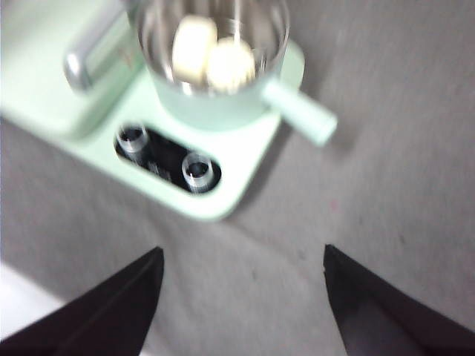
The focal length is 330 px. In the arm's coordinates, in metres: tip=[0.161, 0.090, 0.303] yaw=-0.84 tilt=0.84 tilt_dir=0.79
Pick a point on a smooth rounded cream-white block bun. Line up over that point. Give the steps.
Smooth rounded cream-white block bun: at (195, 40)
Going straight down, the gripper lands at: (256, 317)
Gap right in the picture ~ -0.062 m
Gap up in the picture ~ 0.262 m
Picture right, in the arm's axes = (cos(yaw), sin(yaw)) = (cos(-0.84), sin(-0.84)) = (0.667, -0.745)
Picture up, in the arm's axes = (-sin(yaw), cos(yaw)) = (0.745, 0.667)
Move = gap right * picture right + gap up * picture up = -0.062 * (0.667, -0.745) + 0.262 * (0.745, 0.667) = (0.154, 0.221) m
Goal = tip + move = (0.161, 0.090) + (0.154, 0.221) = (0.315, 0.311) m
Length of the move = sqrt(0.154**2 + 0.221**2) = 0.269 m
Lined up before moving (within 0.02 m)? 0.269 >= 0.02, so no
